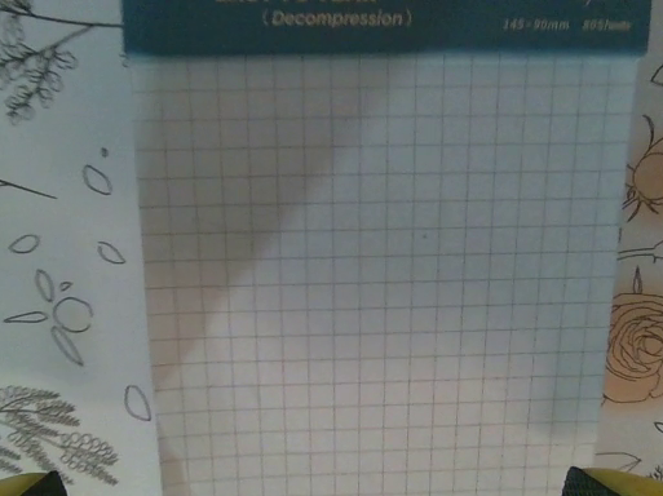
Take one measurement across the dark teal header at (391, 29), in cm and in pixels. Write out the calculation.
Actual size ~ 10.2 cm
Edges: (123, 29), (648, 29)
Apparent size = 648 - 123 = 525 px
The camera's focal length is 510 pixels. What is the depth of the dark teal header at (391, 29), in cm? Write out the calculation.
Distance = focal length * actual size / apparent size = 510 * 10.2 / 525 = 9.9 cm
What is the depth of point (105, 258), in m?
0.107
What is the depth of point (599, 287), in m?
0.110
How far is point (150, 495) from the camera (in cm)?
11.9
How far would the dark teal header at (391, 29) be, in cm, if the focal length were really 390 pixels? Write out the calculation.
Distance = focal length * actual size / apparent size = 390 * 10.2 / 525 = 7.6 cm
